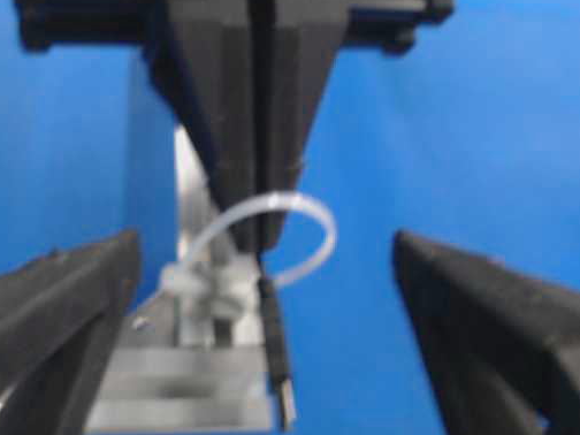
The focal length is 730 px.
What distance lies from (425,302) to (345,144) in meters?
0.226

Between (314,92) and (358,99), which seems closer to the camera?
(314,92)

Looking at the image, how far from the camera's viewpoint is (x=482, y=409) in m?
0.120

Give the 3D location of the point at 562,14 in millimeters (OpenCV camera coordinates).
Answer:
(167, -125, 457)

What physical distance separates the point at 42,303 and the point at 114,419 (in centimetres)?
13.2

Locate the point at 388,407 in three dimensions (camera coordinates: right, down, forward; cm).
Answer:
(3.6, 6.9, 26.8)

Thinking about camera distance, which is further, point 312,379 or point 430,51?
point 430,51

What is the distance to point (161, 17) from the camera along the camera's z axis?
20.0 centimetres

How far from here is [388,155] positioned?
1.157 feet

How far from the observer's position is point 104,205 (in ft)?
1.003

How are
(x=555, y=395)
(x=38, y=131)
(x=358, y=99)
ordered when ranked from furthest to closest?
(x=358, y=99)
(x=38, y=131)
(x=555, y=395)

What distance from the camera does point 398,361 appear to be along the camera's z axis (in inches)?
11.06

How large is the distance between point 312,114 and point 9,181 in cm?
15.4

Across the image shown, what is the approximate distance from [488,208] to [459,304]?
0.237 metres

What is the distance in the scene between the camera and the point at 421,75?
1.300 ft

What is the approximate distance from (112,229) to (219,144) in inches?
4.26

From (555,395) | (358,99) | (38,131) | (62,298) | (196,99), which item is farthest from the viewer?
(358,99)

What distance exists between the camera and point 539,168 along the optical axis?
0.364 meters

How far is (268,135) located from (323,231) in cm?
10.8

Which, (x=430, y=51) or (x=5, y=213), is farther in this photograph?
(x=430, y=51)

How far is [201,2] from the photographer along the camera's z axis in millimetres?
195

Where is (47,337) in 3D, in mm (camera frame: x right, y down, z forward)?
(-34, 17, 102)

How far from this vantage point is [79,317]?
11.6 cm
